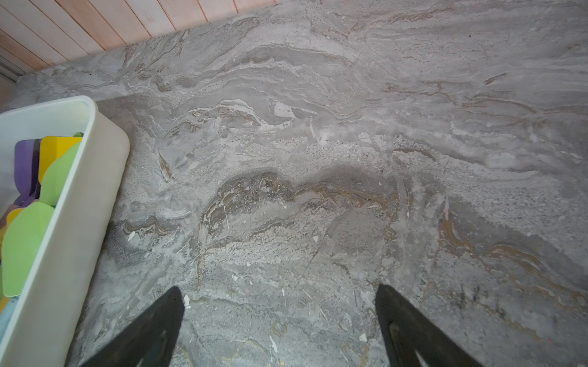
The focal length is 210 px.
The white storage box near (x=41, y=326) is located 10.6 inches from the end effector's fingertips.
